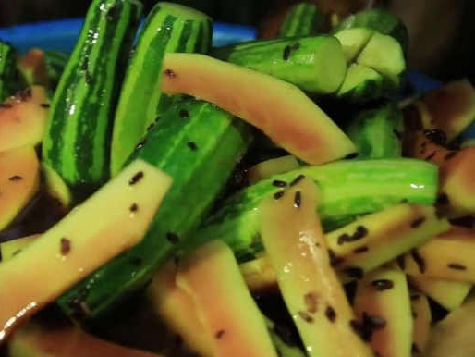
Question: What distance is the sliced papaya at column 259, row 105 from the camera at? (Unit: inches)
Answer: 18.1

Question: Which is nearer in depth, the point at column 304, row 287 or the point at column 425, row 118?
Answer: point at column 304, row 287

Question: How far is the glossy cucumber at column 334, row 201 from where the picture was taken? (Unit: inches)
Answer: 17.5

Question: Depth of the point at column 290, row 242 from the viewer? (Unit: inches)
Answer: 16.7

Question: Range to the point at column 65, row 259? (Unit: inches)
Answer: 15.9

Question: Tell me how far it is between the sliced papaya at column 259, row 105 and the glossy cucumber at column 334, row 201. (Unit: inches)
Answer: 2.2

